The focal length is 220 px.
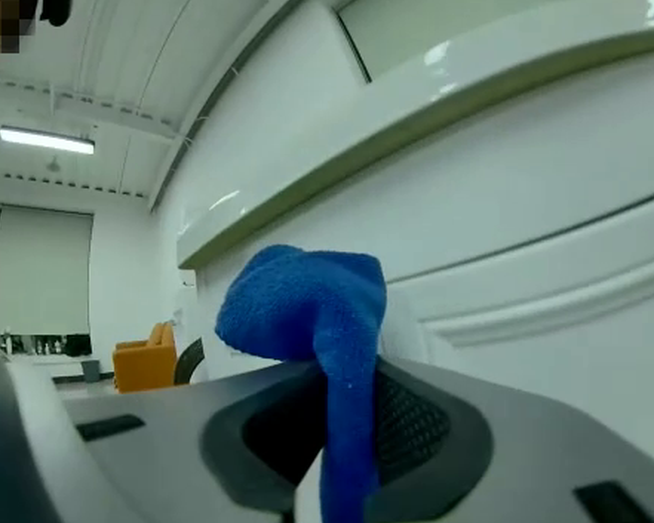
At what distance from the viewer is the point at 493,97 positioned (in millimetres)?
101

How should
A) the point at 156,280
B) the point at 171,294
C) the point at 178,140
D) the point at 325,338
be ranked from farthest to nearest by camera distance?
the point at 156,280, the point at 171,294, the point at 178,140, the point at 325,338

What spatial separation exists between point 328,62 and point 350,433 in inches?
54.83

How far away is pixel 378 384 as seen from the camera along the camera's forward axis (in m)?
0.09

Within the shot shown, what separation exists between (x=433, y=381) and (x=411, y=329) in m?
0.08

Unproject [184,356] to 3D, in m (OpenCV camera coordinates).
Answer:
(-0.588, 0.392, 0.821)

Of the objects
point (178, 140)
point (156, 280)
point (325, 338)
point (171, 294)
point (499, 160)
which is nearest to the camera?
point (325, 338)

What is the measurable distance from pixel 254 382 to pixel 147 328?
13.763 ft

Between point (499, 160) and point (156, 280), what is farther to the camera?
point (156, 280)

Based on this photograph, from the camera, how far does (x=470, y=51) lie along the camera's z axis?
92mm

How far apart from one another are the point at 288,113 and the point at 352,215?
4.058 ft

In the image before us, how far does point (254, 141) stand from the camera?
1.32 meters

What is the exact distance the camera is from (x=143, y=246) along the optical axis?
325.9 centimetres

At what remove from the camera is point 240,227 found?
25.2 cm

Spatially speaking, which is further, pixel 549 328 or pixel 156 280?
pixel 156 280

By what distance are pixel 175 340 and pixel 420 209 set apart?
4.609ft

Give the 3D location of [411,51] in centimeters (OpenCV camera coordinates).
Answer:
(37.6, -99.2, 74.9)

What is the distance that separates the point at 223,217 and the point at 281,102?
50.58 inches

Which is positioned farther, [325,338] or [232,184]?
[232,184]

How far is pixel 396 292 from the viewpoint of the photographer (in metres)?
0.15

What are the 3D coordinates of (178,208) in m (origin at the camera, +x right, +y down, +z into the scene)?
(-1.817, -0.621, 2.452)

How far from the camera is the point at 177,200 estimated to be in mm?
2522

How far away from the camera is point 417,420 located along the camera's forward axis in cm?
6.6
